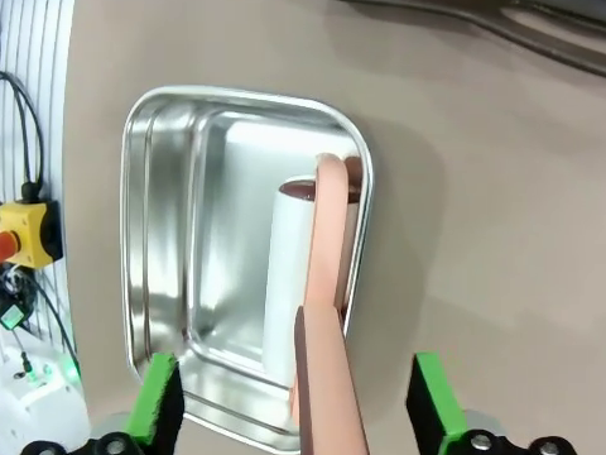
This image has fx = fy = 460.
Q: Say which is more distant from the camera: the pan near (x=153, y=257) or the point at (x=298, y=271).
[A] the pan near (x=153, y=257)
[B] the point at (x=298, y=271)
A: A
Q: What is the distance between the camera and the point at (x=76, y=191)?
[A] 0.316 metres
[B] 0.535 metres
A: A
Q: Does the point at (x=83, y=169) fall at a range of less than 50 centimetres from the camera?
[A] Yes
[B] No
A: A
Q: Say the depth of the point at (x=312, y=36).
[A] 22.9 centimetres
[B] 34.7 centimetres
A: A
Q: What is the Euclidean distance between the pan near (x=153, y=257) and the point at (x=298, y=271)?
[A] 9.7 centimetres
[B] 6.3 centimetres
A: A
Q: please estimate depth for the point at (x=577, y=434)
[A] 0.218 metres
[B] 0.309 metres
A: A
